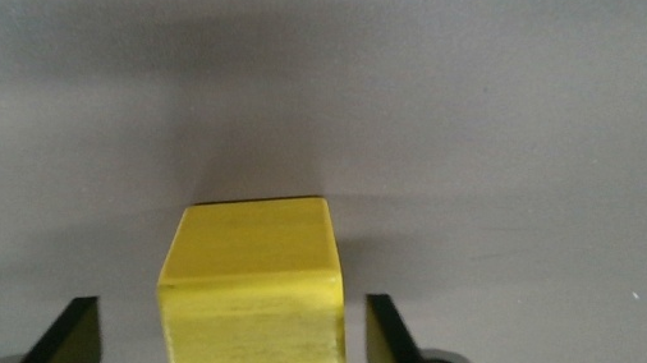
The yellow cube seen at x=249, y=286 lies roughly 1.5 in from the fingertips.
